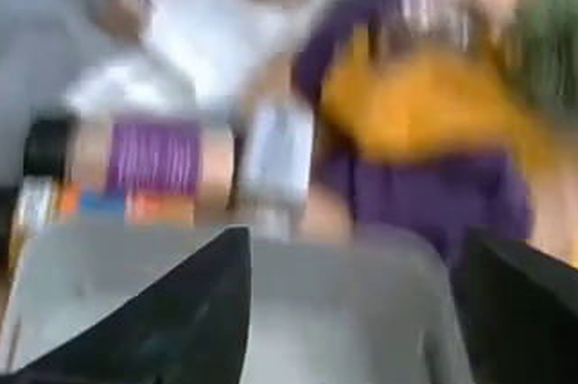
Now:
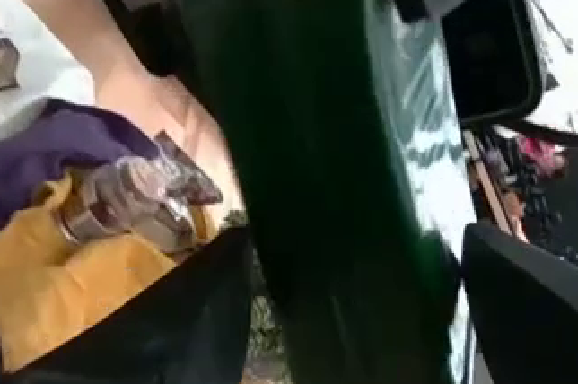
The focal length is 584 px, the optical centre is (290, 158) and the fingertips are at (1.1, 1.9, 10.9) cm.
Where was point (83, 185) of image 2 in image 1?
[378, 34]
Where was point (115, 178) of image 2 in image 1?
[403, 19]
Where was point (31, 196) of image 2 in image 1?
[344, 53]
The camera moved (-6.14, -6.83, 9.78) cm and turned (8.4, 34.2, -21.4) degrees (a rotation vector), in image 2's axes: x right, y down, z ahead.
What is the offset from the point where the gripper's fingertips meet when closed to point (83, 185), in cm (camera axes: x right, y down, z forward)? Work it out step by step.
Match in image 1: (378, 34)
Lens distortion: small
Without the rotation = (378, 34) rotated by (-8.4, -34.2, 21.4) degrees = (47, 90)
Parallax in y = 90 − 185 = -95 px
Pixels from centre = 90 − 158 = -68 px
Depth = (focal length × move down − pixels from centre × move ahead) / parallax = (584 × (-6.83) − (-68) × 9.78) / (-95) = (-3988.72 − (-665.04)) / (-95) = -3323.68 / (-95) = 35.0 cm
Right of the camera = (x − centre x) × depth / focal length = (83 − 290) × 35.0 / 584 = -12.4 cm
Down from the camera = (y − centre y) × depth / focal length = (185 − 158) × 35.0 / 584 = 1.6 cm
Offset = (right, down, depth) − fingertips = (-12.4, 1.6, 35.0) − (1.1, 1.9, 10.9) = (-13.5, -0.3, 24.1) cm
Between the fingers? no
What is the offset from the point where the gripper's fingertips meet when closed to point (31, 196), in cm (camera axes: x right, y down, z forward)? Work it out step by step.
Match in image 1: (344, 53)
Lens distortion: small
Without the rotation = (344, 53) rotated by (-8.4, -34.2, 21.4) degrees = (2, 92)
Parallax in y = 92 − 196 = -104 px
Pixels from centre = 92 − 158 = -66 px
Depth = (focal length × move down − pixels from centre × move ahead) / parallax = (584 × (-6.83) − (-66) × 9.78) / (-104) = (-3988.72 − (-645.48)) / (-104) = -3343.24 / (-104) = 32.1 cm
Right of the camera = (x − centre x) × depth / focal length = (31 − 290) × 32.1 / 584 = -14.2 cm
Down from the camera = (y − centre y) × depth / focal length = (196 − 158) × 32.1 / 584 = 2.1 cm
Offset = (right, down, depth) − fingertips = (-14.2, 2.1, 32.1) − (1.1, 1.9, 10.9) = (-15.3, 0.2, 21.2) cm
Between the fingers? no
